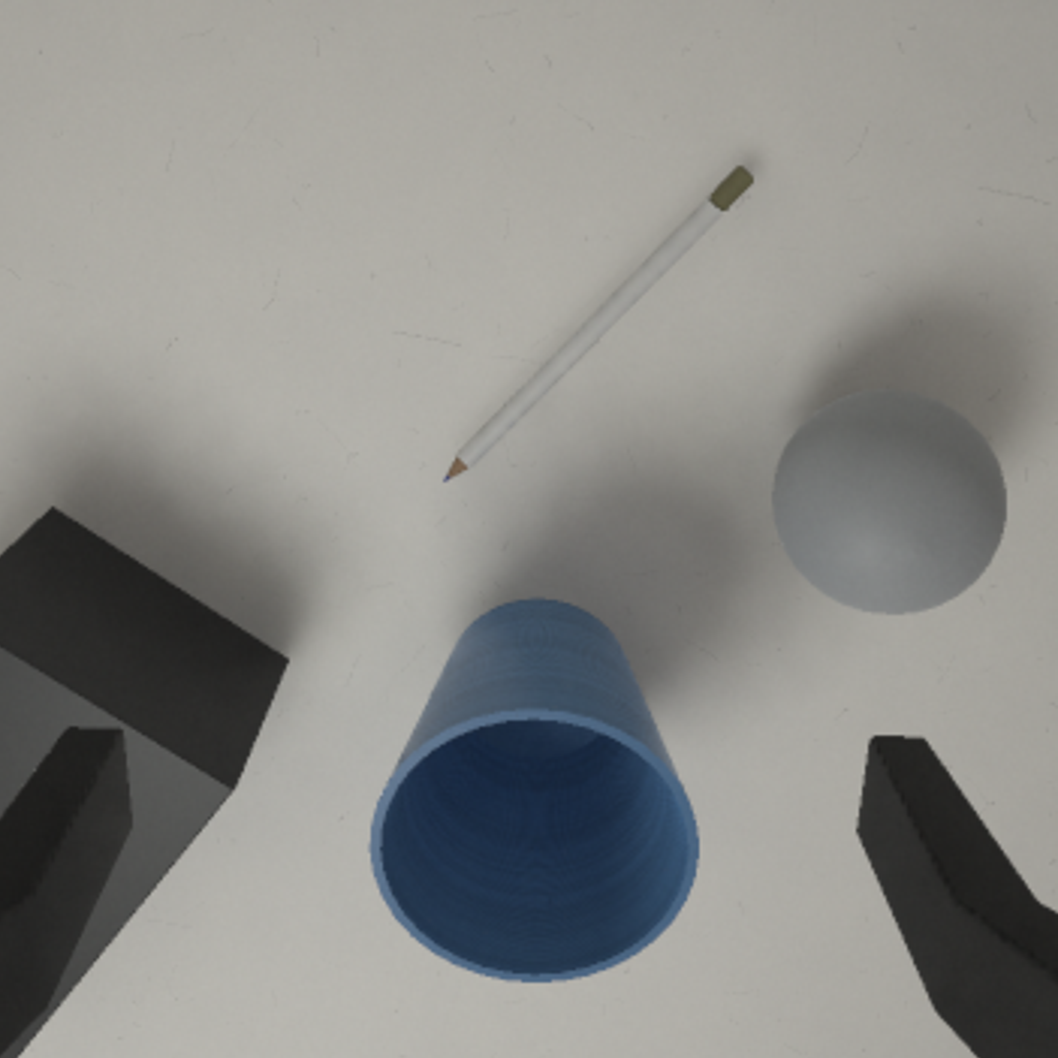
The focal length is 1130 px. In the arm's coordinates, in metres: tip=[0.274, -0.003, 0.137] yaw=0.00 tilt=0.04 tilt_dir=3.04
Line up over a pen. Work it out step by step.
Pen: at (604, 318)
Where the gripper would land: (530, 345)
Offset right in the image ≈ 0.022 m
Offset up in the image ≈ 0.012 m
Image right, in the arm's axes = (cos(yaw), sin(yaw)) = (cos(0.00), sin(0.00)) = (1.000, 0.000)
Image up, in the arm's axes = (-sin(yaw), cos(yaw)) = (0.000, 1.000)
Move = offset right × image right + offset up × image up = 0.022 × (1.000, 0.000) + 0.012 × (0.000, 1.000) = (0.022, 0.012) m
Target = tip + move = (0.274, -0.003) + (0.022, 0.012) = (0.296, 0.009) m
Length of the move = √(0.022² + 0.012²) = 0.025 m
Lined up already (within 0.02 m)? 0.025 ≥ 0.02, so no
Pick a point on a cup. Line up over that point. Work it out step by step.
Cup: at (535, 806)
Where the gripper would land: (530, 345)
Offset right in the image ≈ 0.006 m
Offset up in the image ≈ -0.153 m
Image right, in the arm's axes = (cos(yaw), sin(yaw)) = (cos(0.00), sin(0.00)) = (1.000, 0.000)
Image up, in the arm's axes = (-sin(yaw), cos(yaw)) = (0.000, 1.000)
Move = offset right × image right + offset up × image up = 0.006 × (1.000, 0.000) + (-0.153) × (0.000, 1.000) = (0.006, -0.153) m
Target = tip + move = (0.274, -0.003) + (0.006, -0.153) = (0.280, -0.156) m
Length of the move = √(0.006² + (-0.153)²) = 0.153 m
Lined up already (within 0.02 m)? 0.153 ≥ 0.02, so no
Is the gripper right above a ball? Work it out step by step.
Ball: at (890, 501)
Where the gripper would land: (530, 345)
Offset right in the image ≈ 0.099 m
Offset up in the image ≈ -0.023 m
Image right, in the arm's axes = (cos(yaw), sin(yaw)) = (cos(0.00), sin(0.00)) = (1.000, 0.000)
Image up, in the arm's axes = (-sin(yaw), cos(yaw)) = (0.000, 1.000)
Move = offset right × image right + offset up × image up = 0.099 × (1.000, 0.000) + (-0.023) × (0.000, 1.000) = (0.099, -0.023) m
Target = tip + move = (0.274, -0.003) + (0.099, -0.023) = (0.373, -0.026) m
Length of the move = √(0.099² + (-0.023)²) = 0.102 m
Lined up (within 0.02 m)? 0.102 ≥ 0.02, so no
